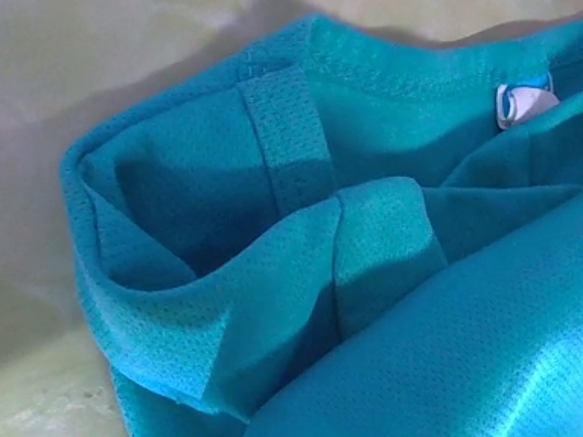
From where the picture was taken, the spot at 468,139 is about 16.6cm away.
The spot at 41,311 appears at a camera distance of 11.4cm.
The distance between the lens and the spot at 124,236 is 10.2cm.
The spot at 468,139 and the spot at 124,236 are 10.3cm apart.
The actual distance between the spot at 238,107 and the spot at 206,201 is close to 1.9cm.
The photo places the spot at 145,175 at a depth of 11.2cm.
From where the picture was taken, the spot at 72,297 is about 11.6cm away.
